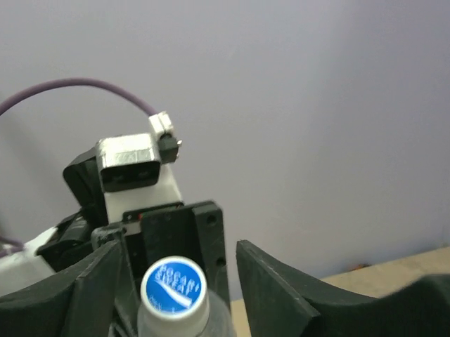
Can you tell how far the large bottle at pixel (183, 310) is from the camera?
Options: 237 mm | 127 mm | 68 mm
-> 127 mm
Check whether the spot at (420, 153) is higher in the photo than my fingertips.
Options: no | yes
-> yes
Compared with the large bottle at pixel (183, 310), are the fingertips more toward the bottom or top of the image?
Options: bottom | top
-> top
